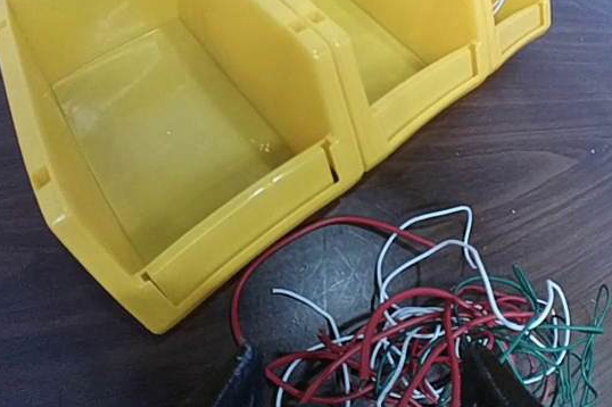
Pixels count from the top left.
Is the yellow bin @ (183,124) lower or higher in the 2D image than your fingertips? higher
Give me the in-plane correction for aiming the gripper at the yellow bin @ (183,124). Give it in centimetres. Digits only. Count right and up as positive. -10.0, +2.5
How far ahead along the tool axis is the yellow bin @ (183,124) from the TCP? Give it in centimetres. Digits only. 12.6
